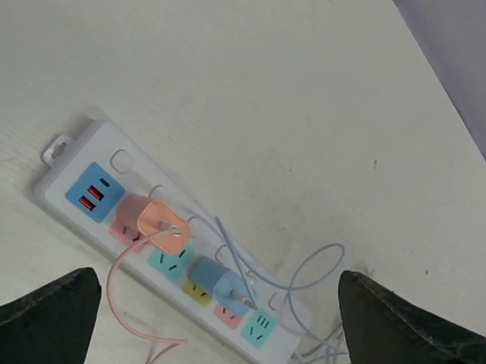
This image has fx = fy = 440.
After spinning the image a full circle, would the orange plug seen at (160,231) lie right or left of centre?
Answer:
Left.
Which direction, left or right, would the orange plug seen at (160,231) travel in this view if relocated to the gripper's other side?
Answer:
Right.
